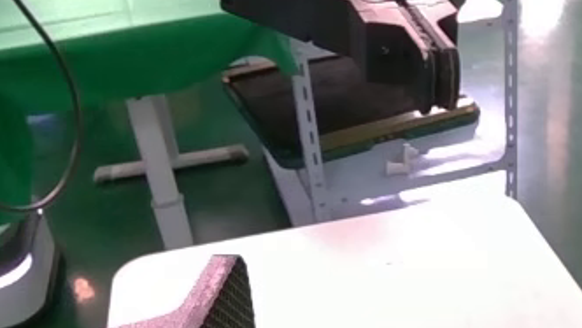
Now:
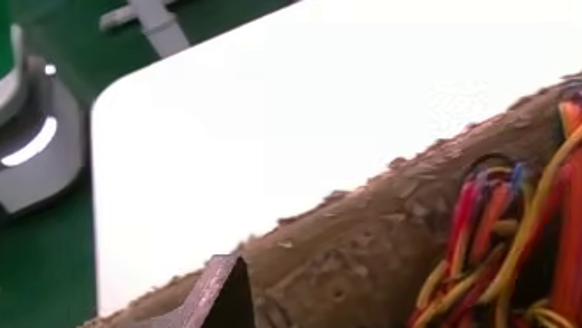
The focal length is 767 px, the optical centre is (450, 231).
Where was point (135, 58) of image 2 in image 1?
[119, 213]
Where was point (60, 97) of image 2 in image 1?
[42, 236]
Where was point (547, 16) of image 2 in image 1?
[519, 286]
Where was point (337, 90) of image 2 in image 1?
[336, 311]
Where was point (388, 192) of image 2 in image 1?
out of view
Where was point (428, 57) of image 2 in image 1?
[417, 299]
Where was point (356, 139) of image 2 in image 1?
out of view
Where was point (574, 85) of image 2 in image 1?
out of view
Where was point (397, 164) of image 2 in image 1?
out of view
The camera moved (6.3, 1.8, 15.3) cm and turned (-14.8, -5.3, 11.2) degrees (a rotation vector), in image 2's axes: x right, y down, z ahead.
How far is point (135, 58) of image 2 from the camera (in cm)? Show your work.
Match in image 1: (119, 213)
Lens distortion: small
Without the rotation = (119, 213) rotated by (14.8, 5.3, -11.2) degrees = (175, 73)
Parallax in x = 175 - 135 = 40 px
Pixels from centre = 175 - 450 = -275 px
Depth = (focal length * move right - pixels from centre * move ahead) / parallax = (767 * 6.3 - (-275) * 15.3) / 40 = (4832.1 - (-4207.5)) / 40 = 9039.6 / 40 = 226.0 cm
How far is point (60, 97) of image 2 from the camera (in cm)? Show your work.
Match in image 1: (42, 236)
Lens distortion: small
Without the rotation = (42, 236) rotated by (14.8, 5.3, -11.2) degrees = (112, 111)
Parallax in x = 112 - 60 = 52 px
Pixels from centre = 112 - 450 = -338 px
Depth = (focal length * move right - pixels from centre * move ahead) / parallax = (767 * 6.3 - (-338) * 15.3) / 52 = (4832.1 - (-5171.4)) / 52 = 10003.5 / 52 = 192.4 cm
